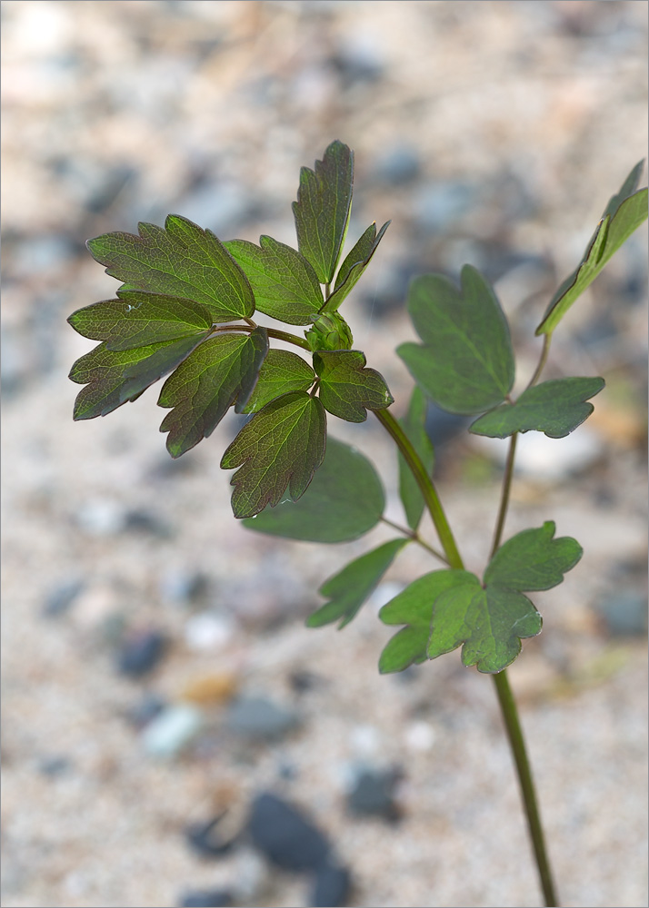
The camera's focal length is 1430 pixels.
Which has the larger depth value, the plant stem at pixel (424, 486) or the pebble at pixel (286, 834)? I think the pebble.
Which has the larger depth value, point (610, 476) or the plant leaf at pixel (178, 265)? I think point (610, 476).
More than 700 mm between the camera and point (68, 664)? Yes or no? No.
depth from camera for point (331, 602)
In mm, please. Point (331, 602) sits about 228 mm away.
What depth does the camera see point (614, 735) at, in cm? It's about 33.9 cm away.
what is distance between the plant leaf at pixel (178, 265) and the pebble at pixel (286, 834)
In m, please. They're about 0.172 m apart.
